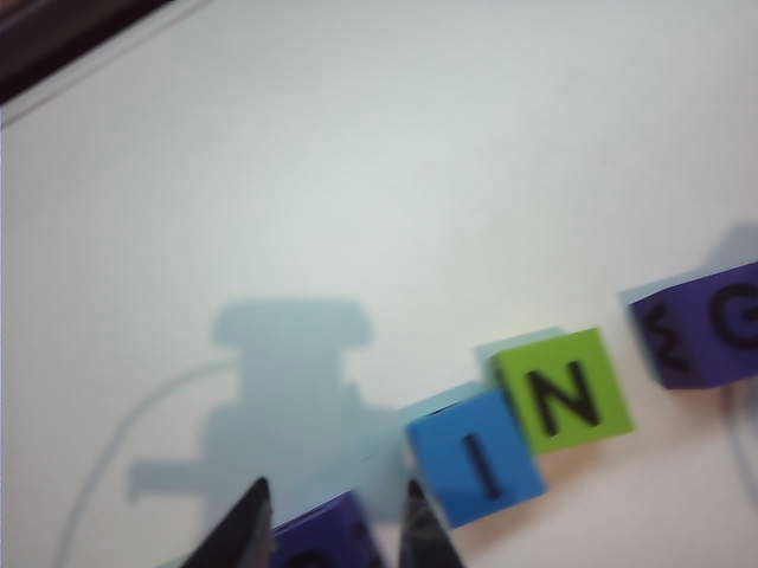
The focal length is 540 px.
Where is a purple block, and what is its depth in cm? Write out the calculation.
Location: (699, 324)
Opposite edges: (692, 280), (722, 383)
Span in pixels = √((722 − 692)² + (383 − 280)²) = 107 px
Physical span ≈ 4.9 cm
Depth = focal length × physical span / span in pixels = 540 × 4.9 / 107 = 24.7 cm
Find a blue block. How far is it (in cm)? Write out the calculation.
Location: (480, 472)
Opposite edges: (453, 404), (495, 510)
Span in pixels = √((495 − 453)² + (510 − 404)²) = 114 px
Physical span ≈ 5.0 cm
Depth = focal length × physical span / span in pixels = 540 × 5.0 / 114 = 23.7 cm
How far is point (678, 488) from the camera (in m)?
0.285
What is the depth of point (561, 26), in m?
0.334
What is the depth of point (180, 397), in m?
0.322
